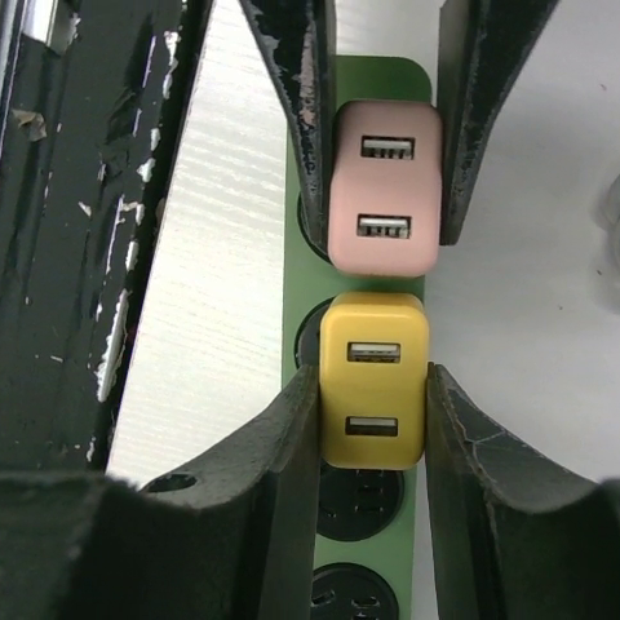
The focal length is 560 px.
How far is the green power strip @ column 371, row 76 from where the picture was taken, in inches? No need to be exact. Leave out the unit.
7
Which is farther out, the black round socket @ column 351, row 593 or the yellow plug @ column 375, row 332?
black round socket
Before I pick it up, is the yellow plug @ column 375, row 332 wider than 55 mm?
No
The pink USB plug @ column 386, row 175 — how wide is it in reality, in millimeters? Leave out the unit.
25
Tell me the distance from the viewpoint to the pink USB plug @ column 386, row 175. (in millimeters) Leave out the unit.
127
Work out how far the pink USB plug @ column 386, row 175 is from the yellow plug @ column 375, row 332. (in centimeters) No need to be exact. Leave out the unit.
4
